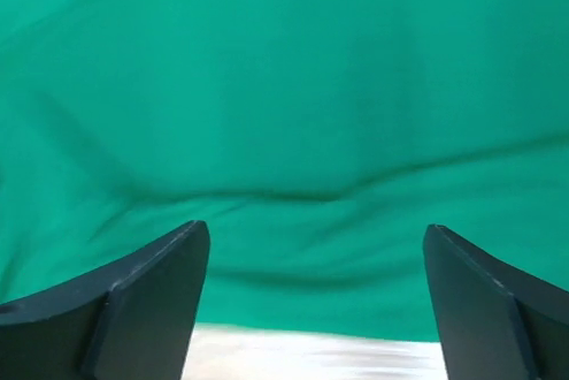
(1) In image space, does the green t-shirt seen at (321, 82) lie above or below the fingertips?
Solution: above
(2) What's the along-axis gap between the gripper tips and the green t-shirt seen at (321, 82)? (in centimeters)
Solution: 18.4
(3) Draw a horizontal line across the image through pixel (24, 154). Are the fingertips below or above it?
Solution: below
